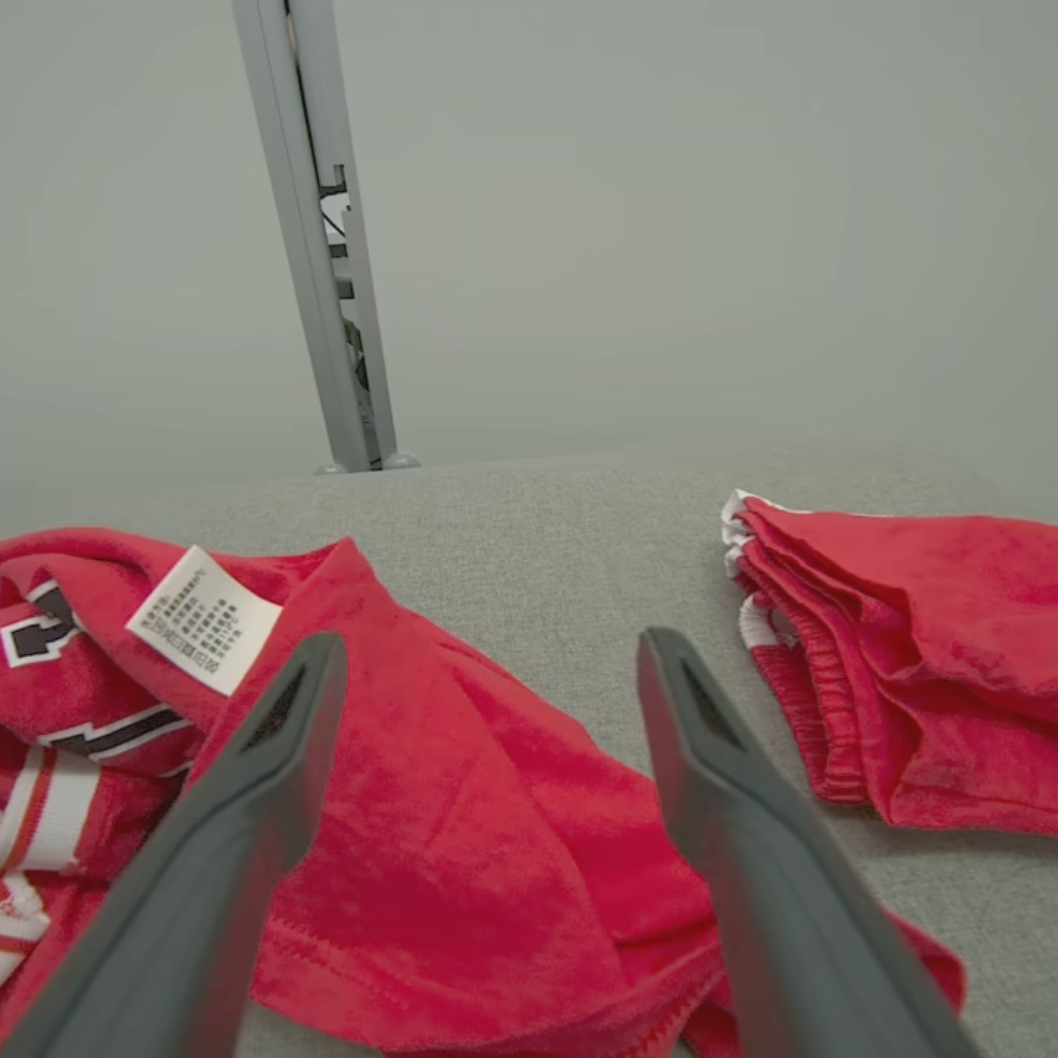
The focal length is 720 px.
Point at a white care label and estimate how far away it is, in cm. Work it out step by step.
Pixel: (204, 619)
Endpoints: (157, 584), (256, 655)
Size in pixels = √((256 - 157)² + (655 - 584)²) = 122 px
True size ≈ 2.8 cm
Distance from the camera = focal length · true size / size in pixels = 720 · 2.8 / 122 = 16.5 cm
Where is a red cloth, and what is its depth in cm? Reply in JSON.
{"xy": [1027, 685], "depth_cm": 19.6}
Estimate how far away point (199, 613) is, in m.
0.175
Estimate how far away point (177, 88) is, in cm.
56.5
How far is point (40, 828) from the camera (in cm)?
18.1
